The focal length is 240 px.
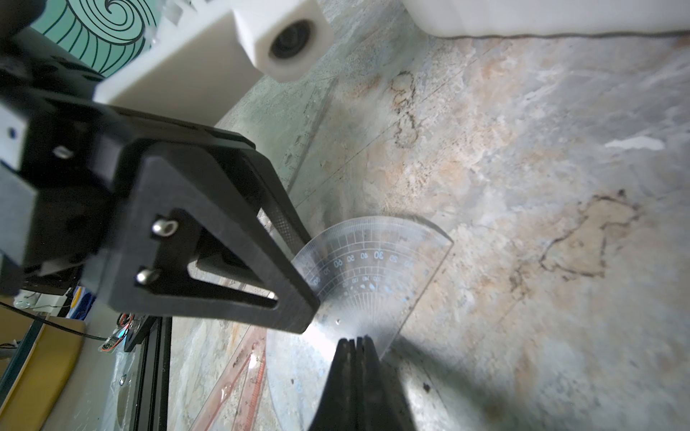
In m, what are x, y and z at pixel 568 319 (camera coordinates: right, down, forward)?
(0.059, 0.027, 0.066)

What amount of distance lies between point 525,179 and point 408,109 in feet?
0.220

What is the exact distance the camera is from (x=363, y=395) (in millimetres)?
71

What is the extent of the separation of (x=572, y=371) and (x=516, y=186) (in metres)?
0.052

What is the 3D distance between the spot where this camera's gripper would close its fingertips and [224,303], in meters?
0.057

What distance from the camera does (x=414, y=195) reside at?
109 mm

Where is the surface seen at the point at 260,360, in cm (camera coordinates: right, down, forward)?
(-5.3, 8.0, 14.0)

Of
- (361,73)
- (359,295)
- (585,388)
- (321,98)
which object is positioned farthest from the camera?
(321,98)

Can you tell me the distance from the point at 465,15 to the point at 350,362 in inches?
5.61

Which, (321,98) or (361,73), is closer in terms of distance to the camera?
(361,73)

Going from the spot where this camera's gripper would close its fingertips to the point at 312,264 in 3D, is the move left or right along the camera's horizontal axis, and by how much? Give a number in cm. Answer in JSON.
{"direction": "left", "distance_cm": 2.2}

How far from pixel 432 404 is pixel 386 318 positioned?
2.9 cm

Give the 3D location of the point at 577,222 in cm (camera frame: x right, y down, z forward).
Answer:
(6.7, 0.3, 7.1)

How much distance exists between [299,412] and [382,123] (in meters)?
0.141

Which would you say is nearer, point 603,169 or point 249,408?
point 603,169

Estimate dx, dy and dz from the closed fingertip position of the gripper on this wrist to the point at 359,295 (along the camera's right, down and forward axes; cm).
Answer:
(0.3, -1.6, 1.5)

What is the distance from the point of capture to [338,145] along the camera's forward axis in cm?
15.7

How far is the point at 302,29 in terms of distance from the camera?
9.6 centimetres

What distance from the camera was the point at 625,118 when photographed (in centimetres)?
7.2

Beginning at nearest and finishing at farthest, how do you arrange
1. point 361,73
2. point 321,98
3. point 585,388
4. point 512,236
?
1. point 585,388
2. point 512,236
3. point 361,73
4. point 321,98

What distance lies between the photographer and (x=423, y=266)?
96 millimetres

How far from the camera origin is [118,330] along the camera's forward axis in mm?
307

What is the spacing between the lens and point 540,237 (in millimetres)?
76

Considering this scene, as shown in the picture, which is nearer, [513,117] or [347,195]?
[513,117]

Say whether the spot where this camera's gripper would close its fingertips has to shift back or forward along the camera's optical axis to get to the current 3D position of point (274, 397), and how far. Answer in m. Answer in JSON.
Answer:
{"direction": "forward", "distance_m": 0.029}

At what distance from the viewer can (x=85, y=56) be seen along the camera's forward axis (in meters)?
0.450
